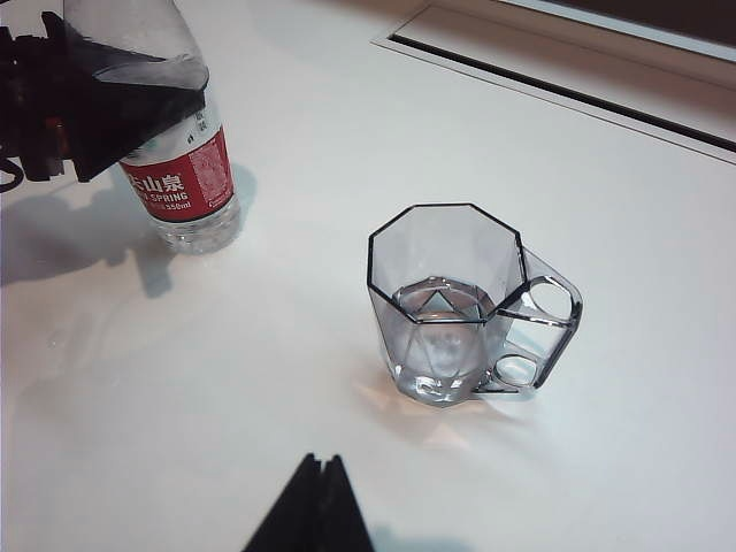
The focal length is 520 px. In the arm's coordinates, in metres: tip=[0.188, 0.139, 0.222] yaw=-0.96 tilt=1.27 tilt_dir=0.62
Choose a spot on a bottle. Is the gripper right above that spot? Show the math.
Bottle: pixel (179, 175)
Going straight down, the gripper lands: below the picture
Gap right in the picture ≈ -0.125 m
Gap up in the picture ≈ 0.234 m
Picture right, in the arm's axes = (cos(yaw), sin(yaw)) = (cos(-0.96), sin(-0.96)) = (0.574, -0.819)
Picture up, in the arm's axes = (-sin(yaw), cos(yaw)) = (0.819, 0.574)
Move = gap right * picture right + gap up * picture up = -0.125 * (0.574, -0.819) + 0.234 * (0.819, 0.574) = (0.120, 0.237) m
Target = tip + move = (0.188, 0.139) + (0.120, 0.237) = (0.308, 0.376) m
Distance to move = sqrt(0.120^2 + 0.237^2) = 0.266 m
Lined up (within 0.02 m)? 0.266 >= 0.02, so no
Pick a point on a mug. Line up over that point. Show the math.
Mug: pixel (489, 347)
Going straight down, the gripper lands: below the picture
Gap right in the picture ≈ 0.064 m
Gap up in the picture ≈ 0.119 m
Picture right, in the arm's axes = (cos(yaw), sin(yaw)) = (cos(-0.96), sin(-0.96)) = (0.574, -0.819)
Picture up, in the arm's axes = (-sin(yaw), cos(yaw)) = (0.819, 0.574)
Move = gap right * picture right + gap up * picture up = 0.064 * (0.574, -0.819) + 0.119 * (0.819, 0.574) = (0.134, 0.016) m
Target = tip + move = (0.188, 0.139) + (0.134, 0.016) = (0.322, 0.155) m
Distance to move = sqrt(0.134^2 + 0.016^2) = 0.135 m
Already lined up (within 0.02 m)? 0.135 >= 0.02, so no
